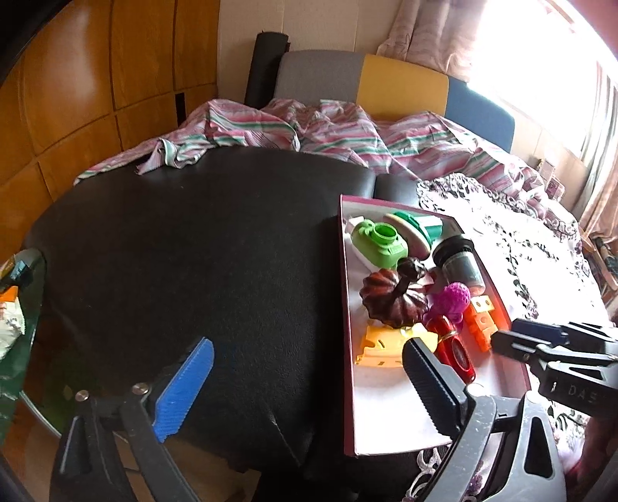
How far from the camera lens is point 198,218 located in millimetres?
312

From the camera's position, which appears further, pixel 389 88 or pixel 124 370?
pixel 389 88

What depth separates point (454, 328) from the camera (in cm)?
18.3

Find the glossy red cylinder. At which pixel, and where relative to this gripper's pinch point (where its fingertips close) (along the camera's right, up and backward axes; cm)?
[454, 349], offset (12.7, -3.4, -3.7)

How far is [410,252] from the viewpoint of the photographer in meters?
0.25

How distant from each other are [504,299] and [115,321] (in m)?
0.49

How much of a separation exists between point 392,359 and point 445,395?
0.11m

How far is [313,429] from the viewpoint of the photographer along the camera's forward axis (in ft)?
0.49

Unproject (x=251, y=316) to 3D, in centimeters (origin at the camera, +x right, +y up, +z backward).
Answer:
(-5.2, -4.3, -21.4)

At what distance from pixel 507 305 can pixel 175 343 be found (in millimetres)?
401

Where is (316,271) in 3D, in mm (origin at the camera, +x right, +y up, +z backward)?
(10, -1, -259)

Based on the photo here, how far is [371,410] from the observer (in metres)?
0.15

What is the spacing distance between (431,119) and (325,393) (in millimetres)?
900

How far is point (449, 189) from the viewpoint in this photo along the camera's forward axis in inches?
17.41

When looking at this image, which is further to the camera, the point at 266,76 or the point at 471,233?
the point at 266,76

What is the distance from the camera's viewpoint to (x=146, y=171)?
43.6cm

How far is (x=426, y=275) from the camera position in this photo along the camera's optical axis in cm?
23.6

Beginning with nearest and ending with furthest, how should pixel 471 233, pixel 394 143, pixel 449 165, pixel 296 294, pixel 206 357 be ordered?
pixel 206 357
pixel 296 294
pixel 471 233
pixel 449 165
pixel 394 143
